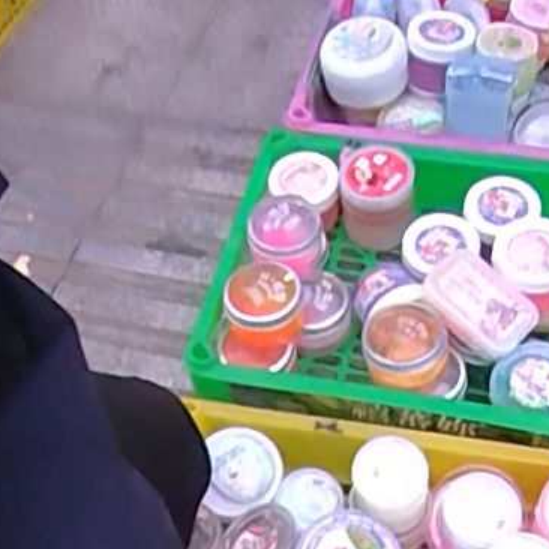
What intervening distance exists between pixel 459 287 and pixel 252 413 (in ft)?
0.657

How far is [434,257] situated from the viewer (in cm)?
75.8

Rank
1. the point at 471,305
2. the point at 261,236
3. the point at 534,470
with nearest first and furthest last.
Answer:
the point at 534,470 < the point at 471,305 < the point at 261,236

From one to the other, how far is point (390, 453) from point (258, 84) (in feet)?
1.887

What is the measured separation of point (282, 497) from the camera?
630 mm

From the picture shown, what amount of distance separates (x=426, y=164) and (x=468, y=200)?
0.184ft

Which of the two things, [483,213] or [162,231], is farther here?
[162,231]

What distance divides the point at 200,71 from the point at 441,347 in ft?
1.832

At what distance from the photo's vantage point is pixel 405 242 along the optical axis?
30.53 inches

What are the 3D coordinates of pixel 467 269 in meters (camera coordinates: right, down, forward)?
(0.164, -0.004, 0.705)

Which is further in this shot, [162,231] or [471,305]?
[162,231]

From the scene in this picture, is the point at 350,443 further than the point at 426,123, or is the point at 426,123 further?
the point at 426,123

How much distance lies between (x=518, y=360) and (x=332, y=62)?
37.0 cm

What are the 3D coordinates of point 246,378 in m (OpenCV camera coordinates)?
(-0.023, 0.087, 0.697)

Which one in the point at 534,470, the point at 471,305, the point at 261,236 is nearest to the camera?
the point at 534,470

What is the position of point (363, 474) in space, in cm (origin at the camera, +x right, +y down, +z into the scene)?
(6.2, 13.9, 57.3)

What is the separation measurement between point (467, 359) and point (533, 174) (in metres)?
0.207

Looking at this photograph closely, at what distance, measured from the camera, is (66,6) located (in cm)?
113.8

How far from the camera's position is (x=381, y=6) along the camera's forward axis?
35.79 inches

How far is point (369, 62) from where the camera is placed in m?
0.847

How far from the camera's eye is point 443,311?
0.681 meters

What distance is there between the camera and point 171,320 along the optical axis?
2.736ft

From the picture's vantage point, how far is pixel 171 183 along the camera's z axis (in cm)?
94.8
